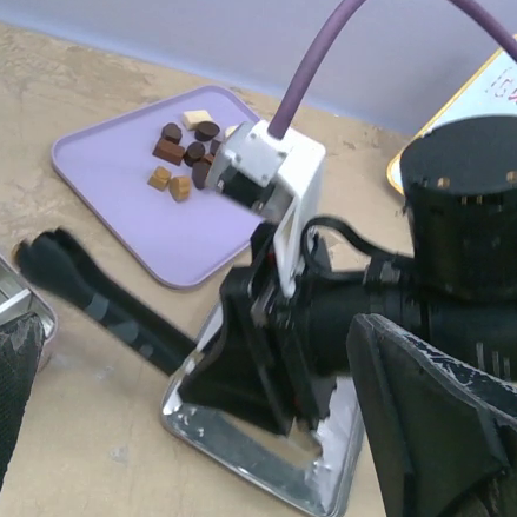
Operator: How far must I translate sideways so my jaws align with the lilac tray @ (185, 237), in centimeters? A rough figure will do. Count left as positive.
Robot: +4
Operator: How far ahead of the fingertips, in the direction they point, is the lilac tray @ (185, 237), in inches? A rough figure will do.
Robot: 11
